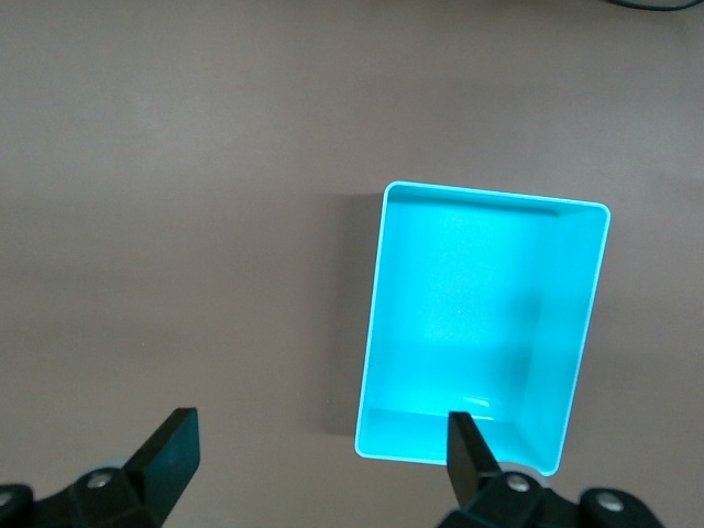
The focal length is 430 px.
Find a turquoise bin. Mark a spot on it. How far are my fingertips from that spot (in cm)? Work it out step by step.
Where the fingertips would meet: pixel (326, 420), depth ≈ 16.4 cm
Turquoise bin: pixel (487, 275), depth ≈ 56.2 cm
Forward = object depth - fingertip depth = 56.2 - 16.4 = 39.8 cm
Right of the fingertips ≈ 18.7 cm
Down from the fingertips ≈ -4.7 cm
Straight-line distance = √(forward² + right² + down²) = √(39.8² + 18.7² + (-4.7)²) = 44.2 cm
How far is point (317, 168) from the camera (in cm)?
54.9
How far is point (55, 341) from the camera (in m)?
0.589
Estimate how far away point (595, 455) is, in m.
0.598
